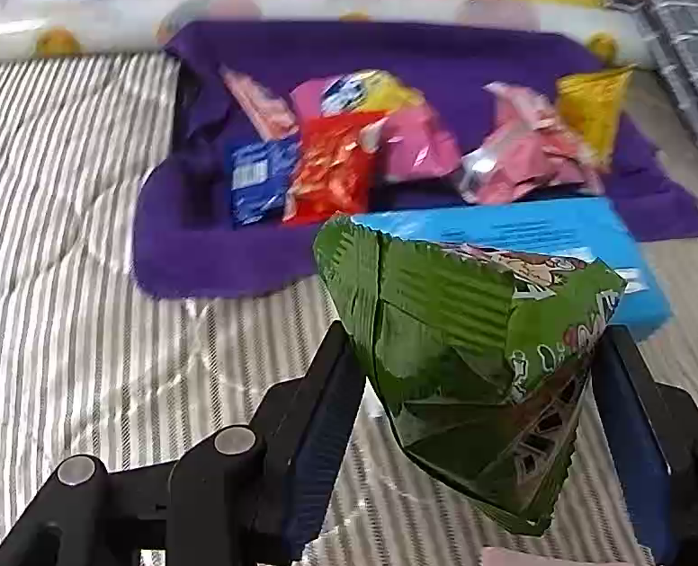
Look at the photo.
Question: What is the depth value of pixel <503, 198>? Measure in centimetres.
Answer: It's 31.2 cm away.

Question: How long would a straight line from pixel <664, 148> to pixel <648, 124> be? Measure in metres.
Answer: Looks like 0.034 m.

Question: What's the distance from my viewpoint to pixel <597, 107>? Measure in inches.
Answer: 13.1 in, roughly.

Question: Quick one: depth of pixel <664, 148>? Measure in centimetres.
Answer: Somewhere near 42.5 cm.

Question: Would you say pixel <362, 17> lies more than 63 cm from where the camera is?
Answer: No.

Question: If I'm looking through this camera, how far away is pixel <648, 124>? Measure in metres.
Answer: It's about 0.443 m away.

